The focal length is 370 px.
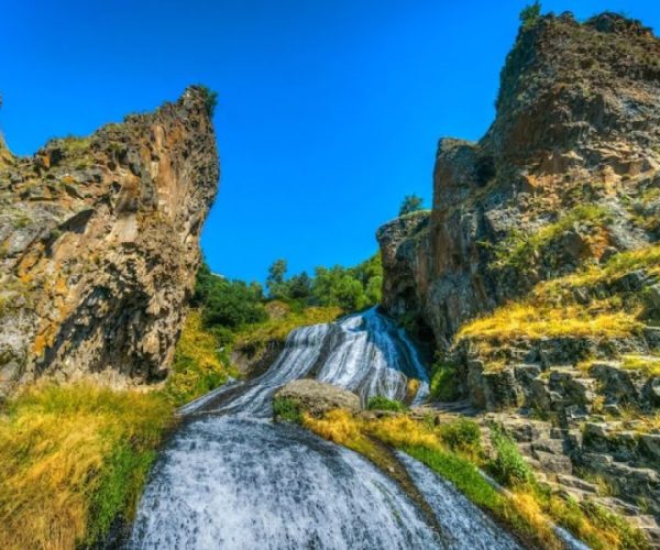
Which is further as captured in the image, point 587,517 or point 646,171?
point 646,171

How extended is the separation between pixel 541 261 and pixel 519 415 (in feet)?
31.2

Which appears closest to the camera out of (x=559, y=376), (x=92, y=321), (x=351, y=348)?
(x=559, y=376)

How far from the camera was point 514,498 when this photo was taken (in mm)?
8664

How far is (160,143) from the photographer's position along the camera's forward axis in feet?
74.8

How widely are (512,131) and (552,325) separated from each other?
15.6 metres

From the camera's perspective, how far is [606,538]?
7664mm

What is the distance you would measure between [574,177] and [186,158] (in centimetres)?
2519

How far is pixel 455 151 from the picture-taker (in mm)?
30234

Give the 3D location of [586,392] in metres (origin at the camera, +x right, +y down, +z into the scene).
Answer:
(7.23, 3.30, 10.53)

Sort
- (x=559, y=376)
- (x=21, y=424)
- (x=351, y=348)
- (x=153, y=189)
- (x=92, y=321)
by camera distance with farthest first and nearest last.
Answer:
(x=351, y=348), (x=153, y=189), (x=92, y=321), (x=559, y=376), (x=21, y=424)

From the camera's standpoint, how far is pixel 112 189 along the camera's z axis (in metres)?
16.6

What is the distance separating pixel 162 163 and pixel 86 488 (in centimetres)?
2043

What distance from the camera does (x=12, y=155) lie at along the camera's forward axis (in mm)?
20734

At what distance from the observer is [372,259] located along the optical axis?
6719 cm

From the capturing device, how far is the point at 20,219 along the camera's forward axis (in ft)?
41.7

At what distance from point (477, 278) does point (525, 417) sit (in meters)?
11.6

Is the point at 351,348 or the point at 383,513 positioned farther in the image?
the point at 351,348

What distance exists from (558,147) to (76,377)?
27.4 metres

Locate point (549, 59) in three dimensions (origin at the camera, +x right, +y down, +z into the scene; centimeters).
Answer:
(1429, -1401, 2436)

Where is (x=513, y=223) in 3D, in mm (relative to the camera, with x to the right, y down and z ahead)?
(10451, -2919, 21344)

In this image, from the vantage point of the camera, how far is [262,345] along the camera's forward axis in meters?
31.4

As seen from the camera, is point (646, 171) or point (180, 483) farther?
point (646, 171)
